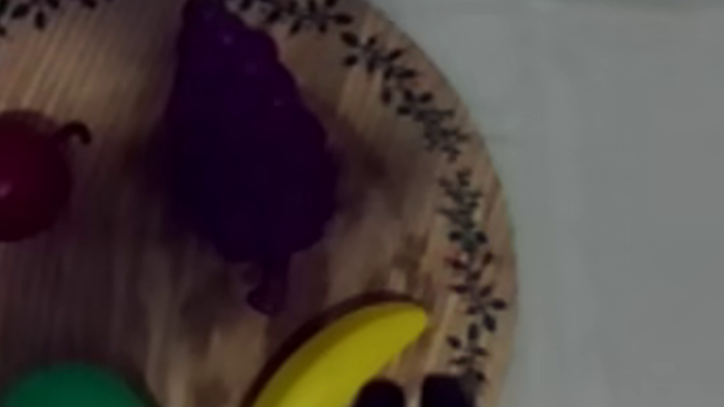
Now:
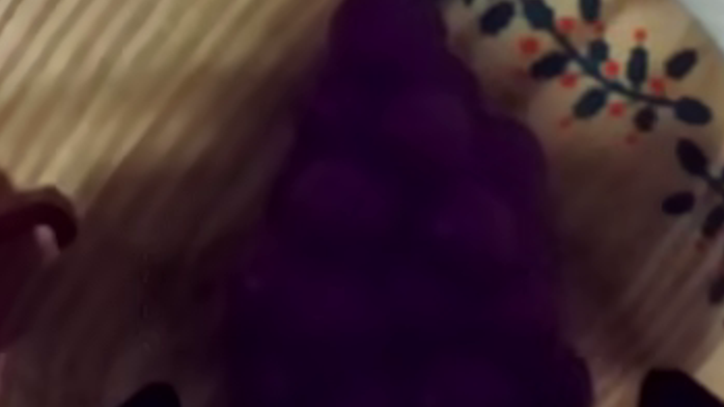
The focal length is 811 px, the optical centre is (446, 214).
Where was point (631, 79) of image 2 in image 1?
[311, 12]
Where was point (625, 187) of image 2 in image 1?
[323, 59]
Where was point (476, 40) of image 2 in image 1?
[241, 12]
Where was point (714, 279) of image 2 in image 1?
[381, 92]
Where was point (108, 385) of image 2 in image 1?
[115, 209]
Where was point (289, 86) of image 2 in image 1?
[170, 50]
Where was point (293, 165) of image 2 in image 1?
[181, 65]
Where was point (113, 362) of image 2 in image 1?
[116, 196]
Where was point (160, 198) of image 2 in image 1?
[126, 111]
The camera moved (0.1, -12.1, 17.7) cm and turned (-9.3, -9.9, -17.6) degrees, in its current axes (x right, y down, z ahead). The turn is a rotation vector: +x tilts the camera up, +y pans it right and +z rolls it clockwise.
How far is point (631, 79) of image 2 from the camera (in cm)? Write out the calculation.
Same point in image 1: (311, 12)
Lens distortion: small
Without the rotation = (311, 12) rotated by (9.3, 9.9, 17.6) degrees = (538, -143)
Parallax in y = -143 - 79 = -222 px
Pixels from centre = -143 - 214 = -357 px
Depth = (focal length · move down - pixels from centre · move ahead) / parallax = (811 · (-12.1) - (-357) · 17.7) / (-222) = (-9813.1 - (-6318.9)) / (-222) = -3494.2 / (-222) = 15.7 cm
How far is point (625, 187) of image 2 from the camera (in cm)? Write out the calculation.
Same point in image 1: (323, 59)
Lens distortion: small
Without the rotation = (323, 59) rotated by (9.3, 9.9, 17.6) degrees = (535, -90)
Parallax in y = -90 - 187 = -277 px
Pixels from centre = -90 - 214 = -304 px
Depth = (focal length · move down - pixels from centre · move ahead) / parallax = (811 · (-12.1) - (-304) · 17.7) / (-277) = (-9813.1 - (-5380.8)) / (-277) = -4432.3 / (-277) = 16.0 cm
